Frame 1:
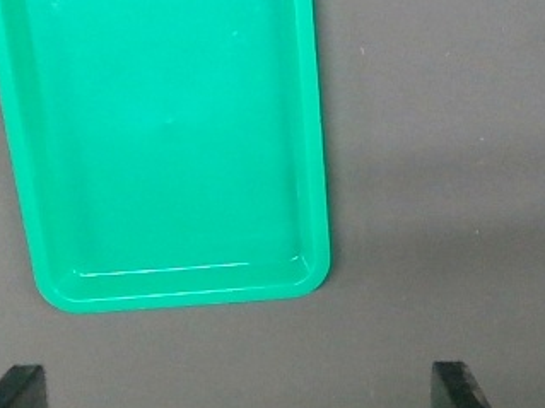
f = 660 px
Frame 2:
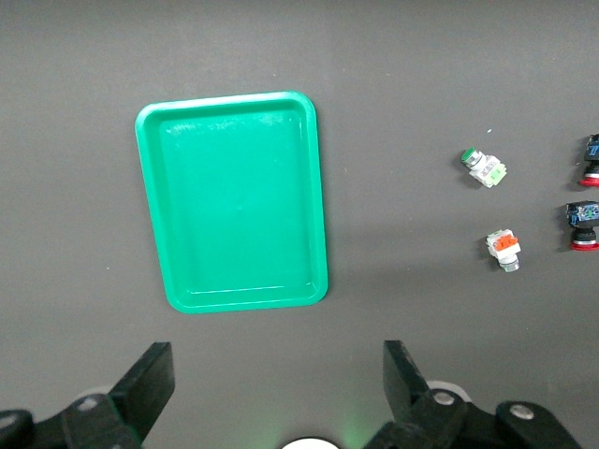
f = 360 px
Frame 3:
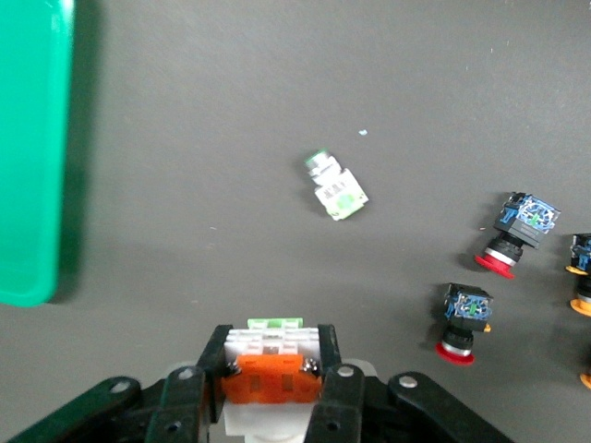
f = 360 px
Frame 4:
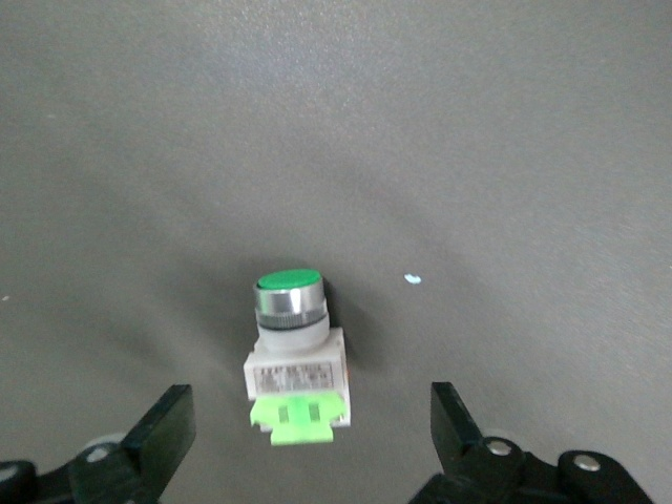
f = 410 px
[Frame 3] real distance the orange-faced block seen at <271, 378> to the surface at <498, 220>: 12 inches
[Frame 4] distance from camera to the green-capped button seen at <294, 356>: 6 inches
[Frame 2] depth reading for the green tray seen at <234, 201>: 23 inches
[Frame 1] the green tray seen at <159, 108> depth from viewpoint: 23 inches
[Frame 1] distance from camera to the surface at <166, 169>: 23 inches
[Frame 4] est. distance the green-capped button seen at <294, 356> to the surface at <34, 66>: 6 inches
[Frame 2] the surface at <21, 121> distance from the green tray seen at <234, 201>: 14 inches
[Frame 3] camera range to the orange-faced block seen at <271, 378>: 5 inches
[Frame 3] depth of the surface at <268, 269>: 15 inches
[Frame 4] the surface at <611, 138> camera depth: 6 inches
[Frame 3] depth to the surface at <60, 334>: 16 inches
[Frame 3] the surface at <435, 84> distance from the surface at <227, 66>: 7 inches
